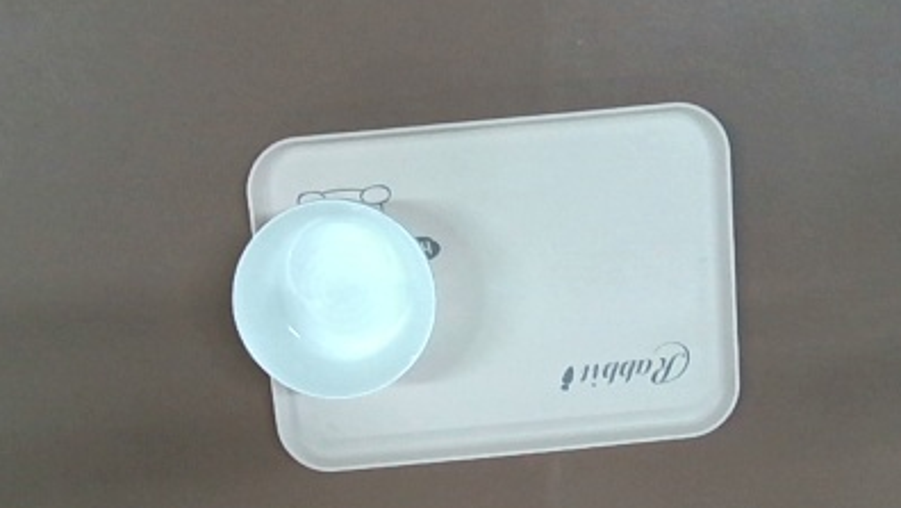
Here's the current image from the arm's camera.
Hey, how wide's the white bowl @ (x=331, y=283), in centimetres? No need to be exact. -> Around 12 cm.
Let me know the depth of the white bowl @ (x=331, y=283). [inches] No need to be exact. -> Around 22 in.
